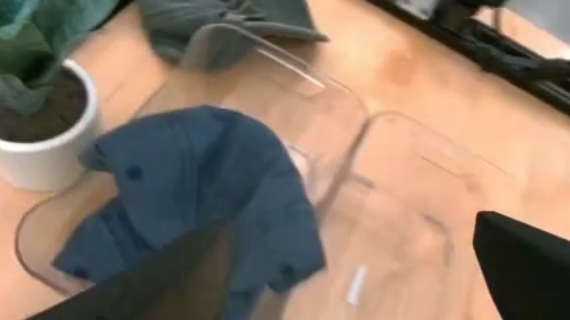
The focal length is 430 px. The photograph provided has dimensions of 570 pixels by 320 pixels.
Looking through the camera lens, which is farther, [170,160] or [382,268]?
[382,268]

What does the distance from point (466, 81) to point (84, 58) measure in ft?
1.612

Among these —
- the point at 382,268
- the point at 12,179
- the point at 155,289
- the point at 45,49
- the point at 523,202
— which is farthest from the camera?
the point at 523,202

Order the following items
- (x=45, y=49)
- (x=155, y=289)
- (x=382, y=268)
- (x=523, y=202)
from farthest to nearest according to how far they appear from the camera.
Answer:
(x=523, y=202) > (x=382, y=268) > (x=45, y=49) > (x=155, y=289)

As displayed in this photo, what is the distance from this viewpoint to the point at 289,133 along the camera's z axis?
47.4 cm

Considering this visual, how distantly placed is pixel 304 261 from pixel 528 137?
0.462 m

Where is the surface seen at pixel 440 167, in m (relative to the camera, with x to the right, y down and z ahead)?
(0.189, 0.009, 0.506)

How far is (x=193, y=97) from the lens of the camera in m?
0.465

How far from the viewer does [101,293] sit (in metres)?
0.070

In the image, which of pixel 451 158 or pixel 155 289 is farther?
pixel 451 158

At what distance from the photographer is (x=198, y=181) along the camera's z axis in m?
0.280

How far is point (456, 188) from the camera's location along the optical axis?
497mm

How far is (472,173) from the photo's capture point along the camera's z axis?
1.688 ft

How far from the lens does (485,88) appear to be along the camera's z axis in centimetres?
59.9

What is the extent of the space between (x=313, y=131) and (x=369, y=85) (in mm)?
115

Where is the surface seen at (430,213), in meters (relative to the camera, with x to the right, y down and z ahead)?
(0.164, 0.060, 0.471)

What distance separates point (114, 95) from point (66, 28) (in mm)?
159

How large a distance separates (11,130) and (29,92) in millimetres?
53

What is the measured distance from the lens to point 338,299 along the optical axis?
39.8cm

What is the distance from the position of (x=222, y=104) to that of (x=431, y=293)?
0.295 m

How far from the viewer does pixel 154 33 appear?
474 millimetres

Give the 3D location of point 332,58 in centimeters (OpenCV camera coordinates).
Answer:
(6.3, -13.2, 54.7)

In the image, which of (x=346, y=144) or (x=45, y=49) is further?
(x=346, y=144)
